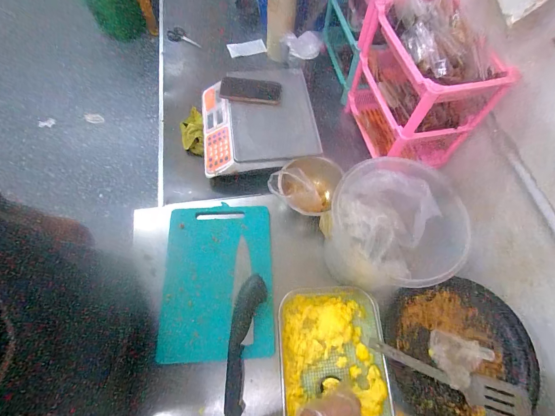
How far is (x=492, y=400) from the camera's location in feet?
1.926

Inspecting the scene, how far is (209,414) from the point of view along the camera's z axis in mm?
603

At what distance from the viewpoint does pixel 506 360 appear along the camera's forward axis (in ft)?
2.032

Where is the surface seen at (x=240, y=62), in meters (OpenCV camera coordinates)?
(-0.145, -0.565, 1.152)

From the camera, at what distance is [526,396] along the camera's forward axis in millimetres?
582

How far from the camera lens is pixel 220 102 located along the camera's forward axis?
2.854 feet

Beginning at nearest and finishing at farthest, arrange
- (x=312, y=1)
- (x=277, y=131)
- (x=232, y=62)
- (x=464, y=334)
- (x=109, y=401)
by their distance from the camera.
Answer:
(x=109, y=401), (x=464, y=334), (x=277, y=131), (x=312, y=1), (x=232, y=62)

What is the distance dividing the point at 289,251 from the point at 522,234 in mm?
561

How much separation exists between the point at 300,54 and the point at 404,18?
0.348m

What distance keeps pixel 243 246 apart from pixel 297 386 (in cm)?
33.4

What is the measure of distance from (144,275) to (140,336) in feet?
0.441

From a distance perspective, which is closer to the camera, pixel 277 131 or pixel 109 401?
pixel 109 401

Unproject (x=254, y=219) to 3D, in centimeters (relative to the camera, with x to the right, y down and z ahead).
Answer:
(-6.2, 3.1, 77.3)

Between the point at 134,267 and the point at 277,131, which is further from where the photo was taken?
the point at 277,131

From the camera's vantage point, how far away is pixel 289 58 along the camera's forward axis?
0.926m

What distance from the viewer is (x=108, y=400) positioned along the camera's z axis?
0.569 m

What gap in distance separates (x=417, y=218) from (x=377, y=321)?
23.7 centimetres

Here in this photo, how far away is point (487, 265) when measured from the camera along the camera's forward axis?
784mm

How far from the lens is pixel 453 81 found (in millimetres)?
592

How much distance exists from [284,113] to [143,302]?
61.8 cm

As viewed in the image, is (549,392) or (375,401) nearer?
(375,401)

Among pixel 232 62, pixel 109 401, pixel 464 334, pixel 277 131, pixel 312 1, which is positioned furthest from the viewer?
pixel 232 62

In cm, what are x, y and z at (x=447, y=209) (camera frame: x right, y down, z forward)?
(33.4, 0.4, 58.0)
